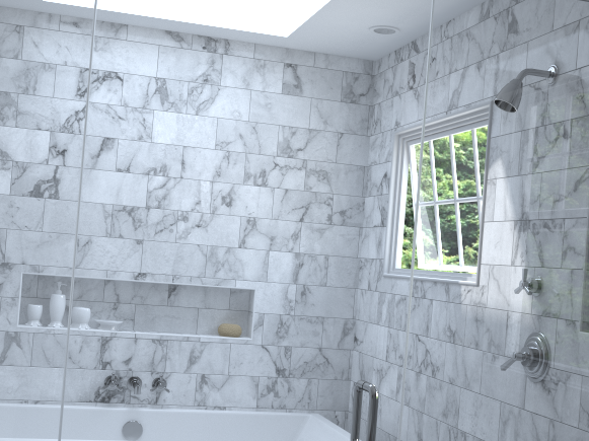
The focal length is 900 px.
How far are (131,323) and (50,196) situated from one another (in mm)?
1107

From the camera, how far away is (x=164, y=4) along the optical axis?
23.3 feet

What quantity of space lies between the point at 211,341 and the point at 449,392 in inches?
65.6

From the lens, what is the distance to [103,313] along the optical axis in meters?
6.17

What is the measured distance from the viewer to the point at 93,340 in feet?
19.6

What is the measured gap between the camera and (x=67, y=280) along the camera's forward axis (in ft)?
20.5

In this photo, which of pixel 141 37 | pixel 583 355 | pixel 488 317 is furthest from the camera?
pixel 141 37

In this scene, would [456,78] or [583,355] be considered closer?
[583,355]

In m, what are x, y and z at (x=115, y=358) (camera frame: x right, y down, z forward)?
(-1.19, 0.92, 5.94)

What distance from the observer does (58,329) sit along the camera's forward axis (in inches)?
235

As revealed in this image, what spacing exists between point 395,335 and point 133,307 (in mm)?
1819

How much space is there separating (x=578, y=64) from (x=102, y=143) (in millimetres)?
3456

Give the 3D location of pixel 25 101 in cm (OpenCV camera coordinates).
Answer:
(-200, -88, 672)

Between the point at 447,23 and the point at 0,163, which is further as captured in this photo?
the point at 447,23

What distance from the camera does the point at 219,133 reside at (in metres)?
6.91

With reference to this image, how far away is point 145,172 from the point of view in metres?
6.62

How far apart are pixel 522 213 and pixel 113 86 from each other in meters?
3.21

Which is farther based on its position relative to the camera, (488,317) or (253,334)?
(253,334)

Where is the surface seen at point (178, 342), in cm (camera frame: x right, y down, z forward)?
(-78, 83, 607)

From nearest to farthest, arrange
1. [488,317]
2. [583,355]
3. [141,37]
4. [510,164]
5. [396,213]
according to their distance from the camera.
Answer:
[583,355] < [488,317] < [510,164] < [396,213] < [141,37]

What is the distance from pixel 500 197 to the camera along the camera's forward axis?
6.03 metres

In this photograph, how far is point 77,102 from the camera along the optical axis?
22.3 feet

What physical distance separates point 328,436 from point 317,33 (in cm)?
321
